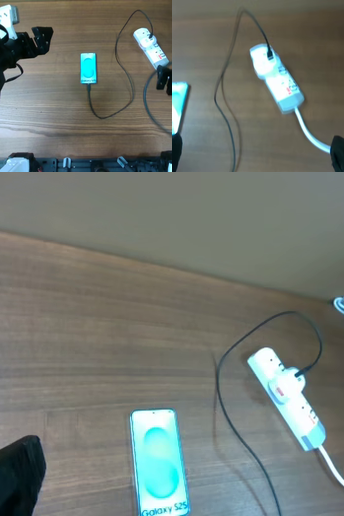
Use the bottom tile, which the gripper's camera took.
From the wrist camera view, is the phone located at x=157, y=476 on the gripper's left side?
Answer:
yes
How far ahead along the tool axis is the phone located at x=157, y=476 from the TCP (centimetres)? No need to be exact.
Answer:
24
